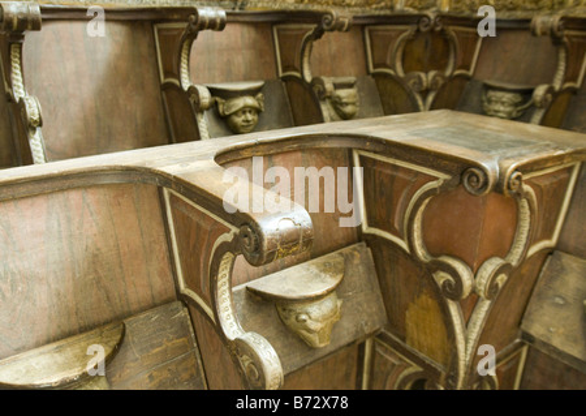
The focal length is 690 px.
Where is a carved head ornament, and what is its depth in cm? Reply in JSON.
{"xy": [238, 104], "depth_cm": 264.1}
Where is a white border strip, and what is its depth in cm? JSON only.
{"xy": [561, 209], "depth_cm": 219.4}
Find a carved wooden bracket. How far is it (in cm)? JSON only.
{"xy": [222, 261], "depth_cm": 175.7}
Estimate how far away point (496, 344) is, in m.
2.309
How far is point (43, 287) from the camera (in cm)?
185.0
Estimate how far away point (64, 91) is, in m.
2.474
